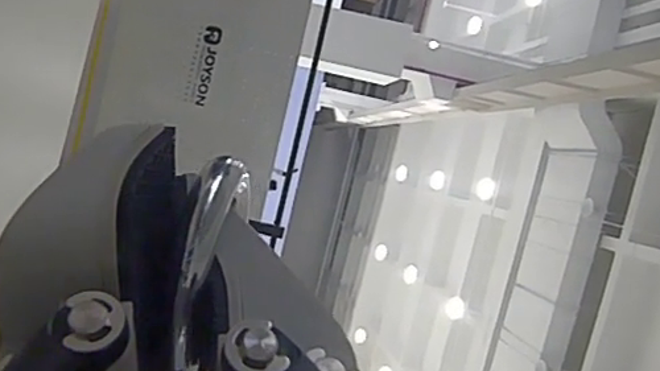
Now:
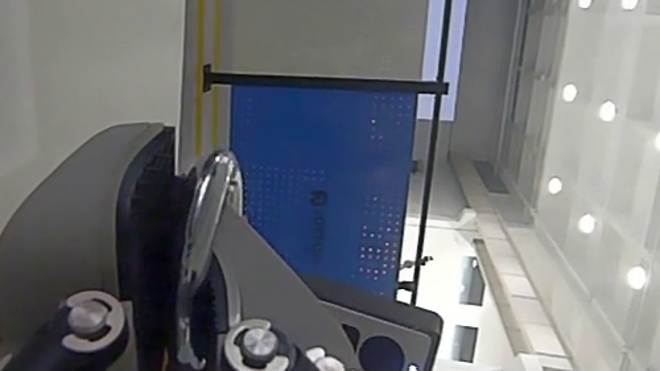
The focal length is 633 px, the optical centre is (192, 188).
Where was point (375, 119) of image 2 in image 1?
hidden
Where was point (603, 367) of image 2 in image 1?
out of view
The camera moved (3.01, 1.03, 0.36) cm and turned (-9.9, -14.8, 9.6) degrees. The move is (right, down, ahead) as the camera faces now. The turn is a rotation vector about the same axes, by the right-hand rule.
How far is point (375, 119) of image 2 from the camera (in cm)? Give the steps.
Match in image 1: hidden, so can't triangulate
Depth by eye ≈ 296.3 cm
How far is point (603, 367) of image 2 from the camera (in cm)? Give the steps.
Match in image 1: out of view, so can't triangulate
Depth by eye ≈ 613.0 cm
